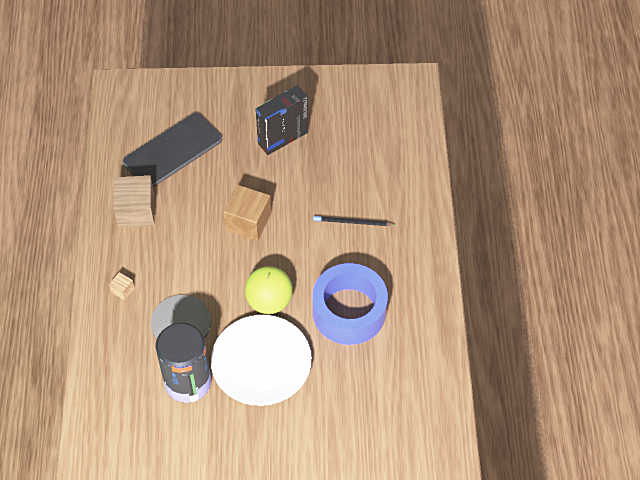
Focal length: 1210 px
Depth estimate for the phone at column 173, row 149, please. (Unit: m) 1.92 m
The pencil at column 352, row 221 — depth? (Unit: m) 1.85 m
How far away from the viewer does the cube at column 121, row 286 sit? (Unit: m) 1.77 m
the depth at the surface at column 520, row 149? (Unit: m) 2.70 m
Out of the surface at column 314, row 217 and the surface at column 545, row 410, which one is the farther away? the surface at column 545, row 410
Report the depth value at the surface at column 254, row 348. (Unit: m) 1.74 m
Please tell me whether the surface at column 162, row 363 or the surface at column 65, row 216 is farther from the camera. the surface at column 65, row 216
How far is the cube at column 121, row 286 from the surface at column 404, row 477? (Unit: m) 0.49 m
